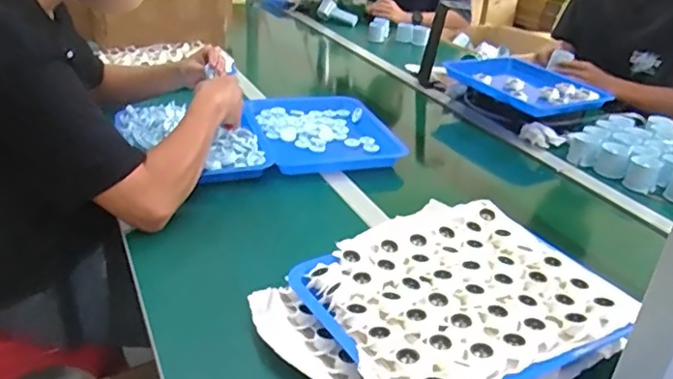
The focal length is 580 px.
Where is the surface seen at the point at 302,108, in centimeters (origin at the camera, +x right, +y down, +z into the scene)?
(-7.8, -18.3, 131.1)

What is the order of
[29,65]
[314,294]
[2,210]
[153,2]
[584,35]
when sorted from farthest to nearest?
[584,35]
[153,2]
[2,210]
[29,65]
[314,294]

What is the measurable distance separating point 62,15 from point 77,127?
0.215 metres

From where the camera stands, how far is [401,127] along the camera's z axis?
2.560 meters

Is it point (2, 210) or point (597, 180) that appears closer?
point (2, 210)

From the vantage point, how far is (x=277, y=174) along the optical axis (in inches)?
39.60

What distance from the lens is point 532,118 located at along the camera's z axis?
4.214 feet

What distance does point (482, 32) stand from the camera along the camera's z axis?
2.281 meters

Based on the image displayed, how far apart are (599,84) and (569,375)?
1.053 meters

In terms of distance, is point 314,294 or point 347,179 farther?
point 347,179

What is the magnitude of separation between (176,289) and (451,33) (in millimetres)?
1655

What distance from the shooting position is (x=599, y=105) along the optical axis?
4.246 ft

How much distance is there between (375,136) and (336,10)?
1.118m

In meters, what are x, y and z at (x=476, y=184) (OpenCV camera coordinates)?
(0.373, -0.014, 1.548)

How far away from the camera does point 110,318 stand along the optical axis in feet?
3.528

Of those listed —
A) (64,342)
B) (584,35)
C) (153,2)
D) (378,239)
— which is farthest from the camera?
(584,35)

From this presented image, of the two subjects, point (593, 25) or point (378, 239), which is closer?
point (378, 239)

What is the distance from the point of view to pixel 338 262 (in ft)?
2.220

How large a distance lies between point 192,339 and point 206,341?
2.4 centimetres

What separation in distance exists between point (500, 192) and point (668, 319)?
1122 mm

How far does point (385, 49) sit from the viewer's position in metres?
2.067

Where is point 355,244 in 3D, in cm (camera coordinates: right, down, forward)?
(2.3, 6.7, 71.3)

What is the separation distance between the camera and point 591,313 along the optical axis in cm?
61.6
